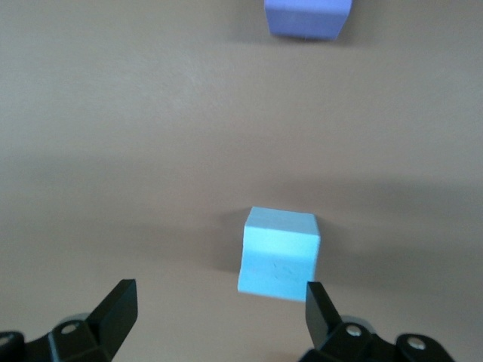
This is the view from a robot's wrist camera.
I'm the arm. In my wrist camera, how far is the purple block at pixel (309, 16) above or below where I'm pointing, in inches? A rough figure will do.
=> 7 up
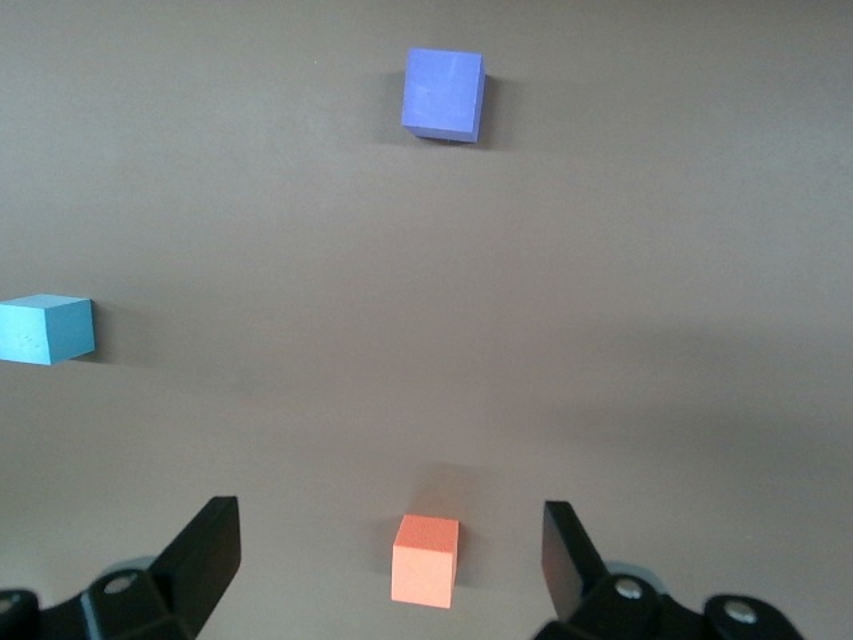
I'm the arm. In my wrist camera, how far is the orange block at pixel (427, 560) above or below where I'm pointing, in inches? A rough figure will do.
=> 8 down
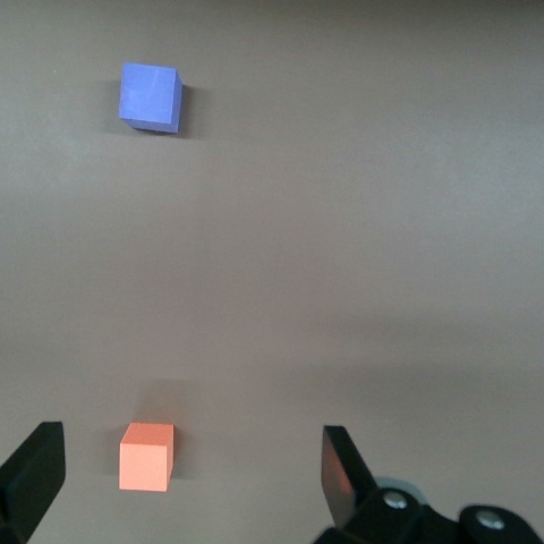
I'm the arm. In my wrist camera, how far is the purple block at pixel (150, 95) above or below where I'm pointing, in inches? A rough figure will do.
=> 9 up
